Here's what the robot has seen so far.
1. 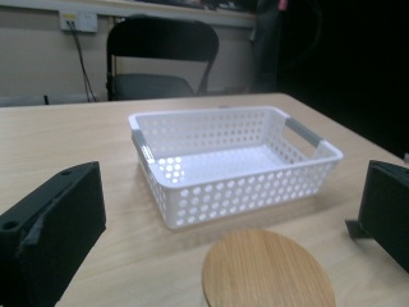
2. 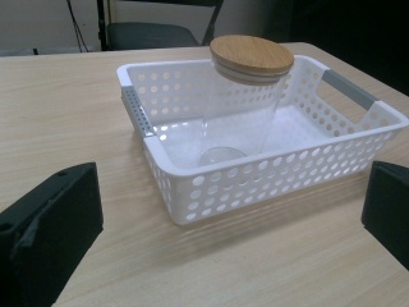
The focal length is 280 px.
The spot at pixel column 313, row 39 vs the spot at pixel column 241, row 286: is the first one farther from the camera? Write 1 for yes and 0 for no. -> 1
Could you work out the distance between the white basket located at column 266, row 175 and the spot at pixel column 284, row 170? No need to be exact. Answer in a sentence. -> It's about 19 millimetres.
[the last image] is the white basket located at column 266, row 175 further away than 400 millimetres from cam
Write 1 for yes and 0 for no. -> 0
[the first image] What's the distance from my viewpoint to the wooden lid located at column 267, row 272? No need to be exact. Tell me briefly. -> Depth: 145 millimetres.
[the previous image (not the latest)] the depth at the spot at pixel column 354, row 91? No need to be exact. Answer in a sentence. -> The camera is 1207 millimetres from the spot at pixel column 354, row 91.
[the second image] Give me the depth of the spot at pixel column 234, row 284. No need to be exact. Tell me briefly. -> 206 millimetres.
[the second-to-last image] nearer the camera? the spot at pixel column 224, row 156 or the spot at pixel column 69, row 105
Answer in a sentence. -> The spot at pixel column 224, row 156 sits closer.
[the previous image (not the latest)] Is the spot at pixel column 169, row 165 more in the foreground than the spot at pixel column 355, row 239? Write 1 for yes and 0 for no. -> 0
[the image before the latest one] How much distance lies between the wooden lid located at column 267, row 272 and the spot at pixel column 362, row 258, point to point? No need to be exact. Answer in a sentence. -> The distance is about 243 millimetres.
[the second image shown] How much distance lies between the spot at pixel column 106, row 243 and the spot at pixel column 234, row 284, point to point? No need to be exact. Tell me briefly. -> roughly 103 millimetres
